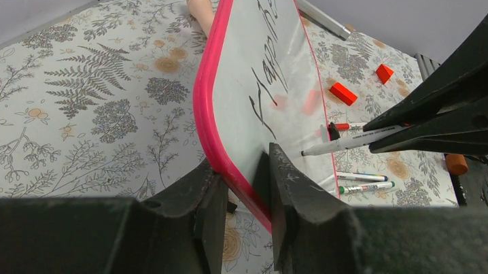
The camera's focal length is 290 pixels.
Is the marker at (357,141) leftward or rightward of the gripper? Going by the photo, right.
How far left or right of the fingertips is the whiteboard at (259,96)? Measure in centimeters. 0.6 cm to the right, approximately.
Is the whiteboard at (259,96) beyond where the jaws end up after a 4.3 cm advance along their pointing direction? True or false? False
Moving forward 2 cm along where it's aimed, does the hand stay short of the marker at (357,141)? True or false? True
